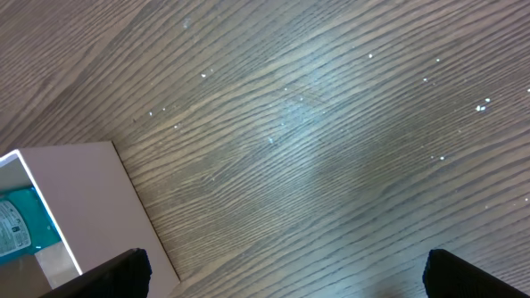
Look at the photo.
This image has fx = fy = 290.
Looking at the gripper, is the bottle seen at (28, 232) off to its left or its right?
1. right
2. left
2
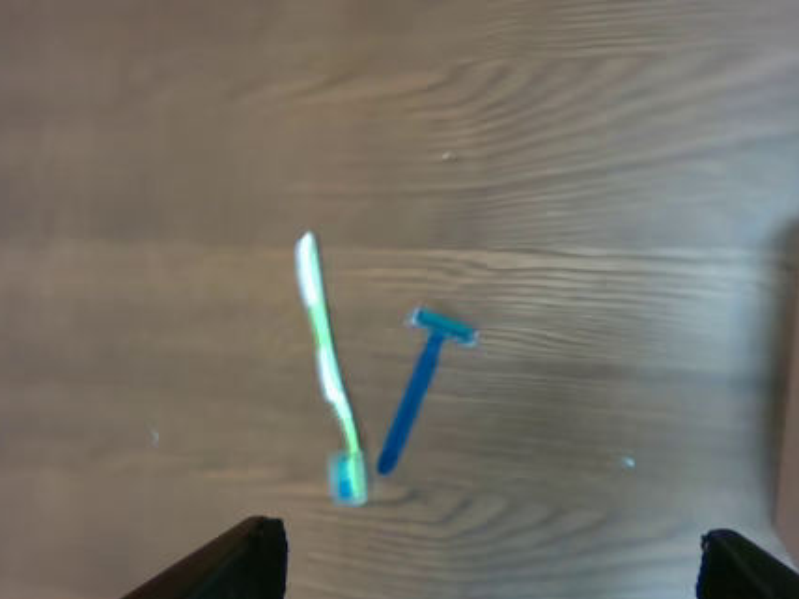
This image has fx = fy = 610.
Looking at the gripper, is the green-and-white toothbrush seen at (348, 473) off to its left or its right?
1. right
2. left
2
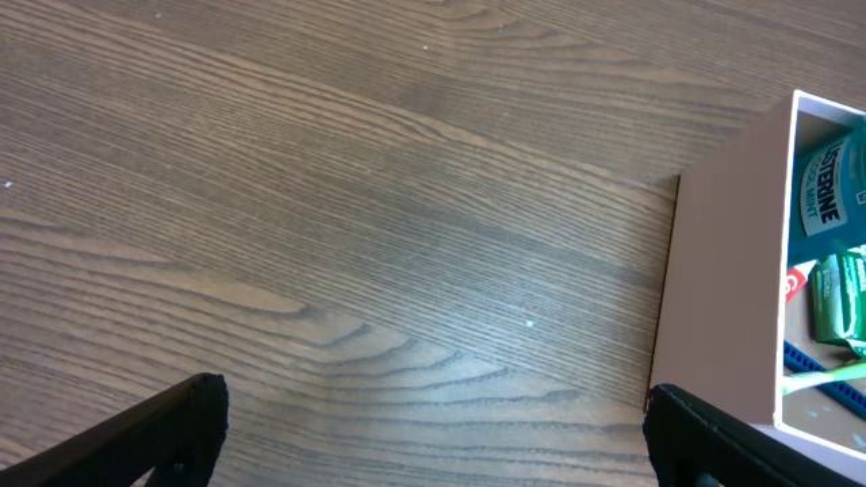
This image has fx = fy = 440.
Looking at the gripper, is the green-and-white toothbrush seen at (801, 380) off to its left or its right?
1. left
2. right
2
